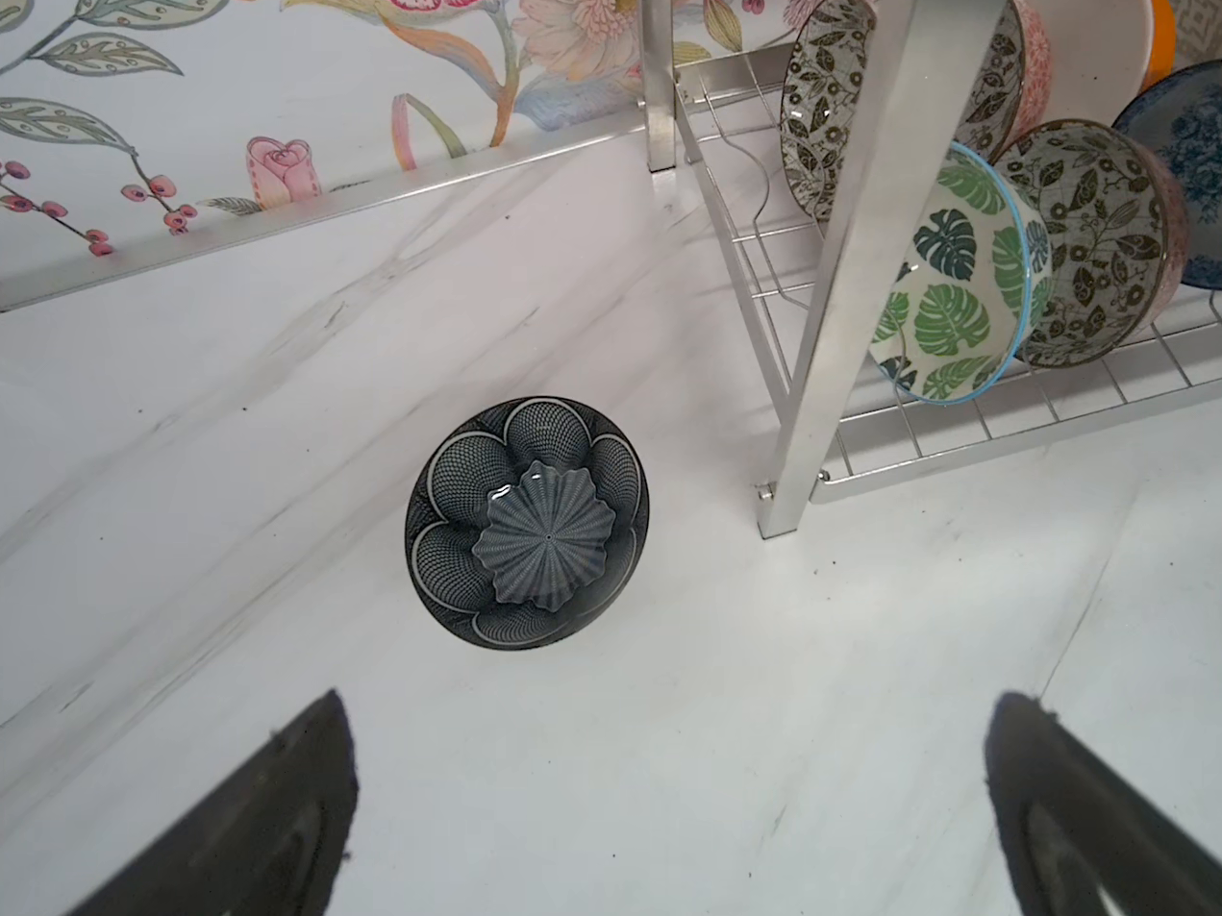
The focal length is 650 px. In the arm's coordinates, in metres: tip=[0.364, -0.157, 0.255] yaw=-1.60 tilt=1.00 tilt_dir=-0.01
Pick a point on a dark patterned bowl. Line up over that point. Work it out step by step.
Dark patterned bowl: at (530, 495)
Where the gripper would land: (687, 760)
Error right in the picture ≈ -0.081 m
Error up in the picture ≈ 0.116 m
Picture right, in the arm's axes = (cos(yaw), sin(yaw)) = (cos(-1.60), sin(-1.60)) = (-0.029, -1.000)
Picture up, in the arm's axes = (-sin(yaw), cos(yaw)) = (1.000, -0.029)
Move = error right × picture right + error up × picture up = -0.081 × (-0.029, -1.000) + 0.116 × (1.000, -0.029) = (0.118, 0.078) m
New position = tip + move = (0.364, -0.157) + (0.118, 0.078) = (0.482, -0.079) m
Distance to move = √(0.118² + 0.078²) = 0.141 m
Lined up before the move (within 0.02 m)? 0.141 ≥ 0.02, so no
